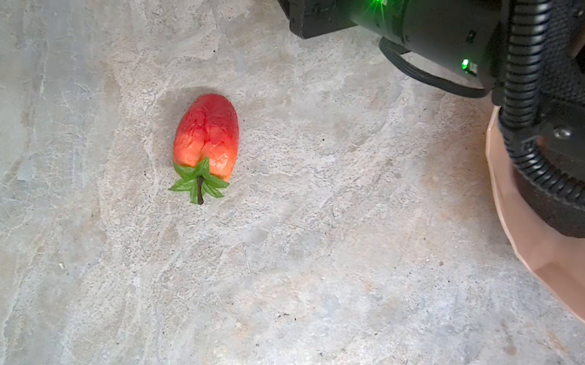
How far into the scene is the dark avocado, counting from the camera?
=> I don't see a dark avocado.
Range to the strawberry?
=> 266 mm
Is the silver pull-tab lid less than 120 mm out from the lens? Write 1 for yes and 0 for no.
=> I can't see the silver pull-tab lid here.
